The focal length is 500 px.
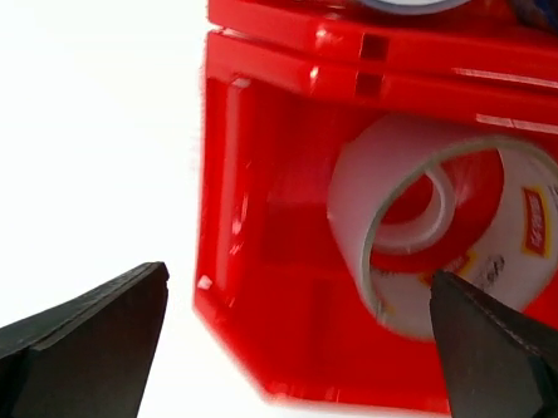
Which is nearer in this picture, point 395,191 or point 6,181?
point 395,191

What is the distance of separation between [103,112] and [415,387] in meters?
0.173

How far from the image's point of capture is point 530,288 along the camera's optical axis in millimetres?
187

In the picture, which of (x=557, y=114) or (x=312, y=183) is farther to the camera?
(x=312, y=183)

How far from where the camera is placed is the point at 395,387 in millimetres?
177

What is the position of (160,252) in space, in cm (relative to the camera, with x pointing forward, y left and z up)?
(24.8, 5.8, -2.2)

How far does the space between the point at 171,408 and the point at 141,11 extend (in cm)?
21.2

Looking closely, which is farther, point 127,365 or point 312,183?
point 312,183

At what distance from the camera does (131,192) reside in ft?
0.777

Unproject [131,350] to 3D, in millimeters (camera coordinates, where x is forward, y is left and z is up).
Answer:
(125, 37, -35)

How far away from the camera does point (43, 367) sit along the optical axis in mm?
86

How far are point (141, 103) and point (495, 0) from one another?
5.90 inches

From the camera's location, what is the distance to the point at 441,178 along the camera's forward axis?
0.199m

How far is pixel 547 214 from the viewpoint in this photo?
0.181m

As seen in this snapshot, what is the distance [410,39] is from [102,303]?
0.323ft

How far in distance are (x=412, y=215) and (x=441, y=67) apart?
0.315 ft

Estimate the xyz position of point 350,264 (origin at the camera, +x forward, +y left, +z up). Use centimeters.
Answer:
(18.1, -2.6, -2.0)

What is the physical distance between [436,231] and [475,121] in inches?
3.29

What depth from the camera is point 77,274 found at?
0.258m

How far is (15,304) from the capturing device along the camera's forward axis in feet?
0.884

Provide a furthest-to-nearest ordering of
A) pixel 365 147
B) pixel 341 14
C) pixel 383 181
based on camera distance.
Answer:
1. pixel 365 147
2. pixel 383 181
3. pixel 341 14

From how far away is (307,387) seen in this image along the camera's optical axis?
0.177m

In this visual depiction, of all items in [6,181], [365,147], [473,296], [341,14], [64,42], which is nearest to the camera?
[473,296]
